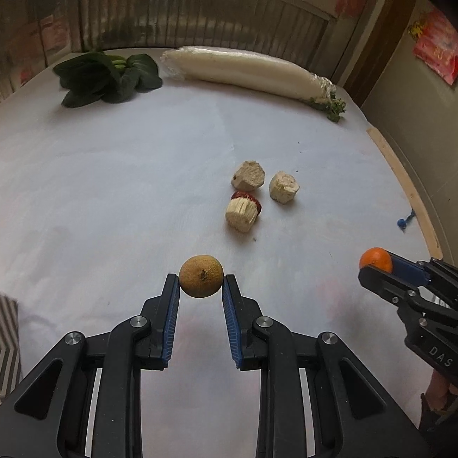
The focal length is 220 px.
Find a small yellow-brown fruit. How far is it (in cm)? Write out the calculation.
Pixel: (201, 276)
Edge pixels: (178, 276), (223, 276)
Apparent span = 223 − 178 = 45 px
Real span ≈ 2.5 cm
Depth = focal length × real span / apparent span = 220 × 2.5 / 45 = 12.2 cm
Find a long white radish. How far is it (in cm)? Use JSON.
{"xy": [246, 69], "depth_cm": 26.8}
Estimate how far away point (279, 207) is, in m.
0.206
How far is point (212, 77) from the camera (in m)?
0.288
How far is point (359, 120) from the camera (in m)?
0.355
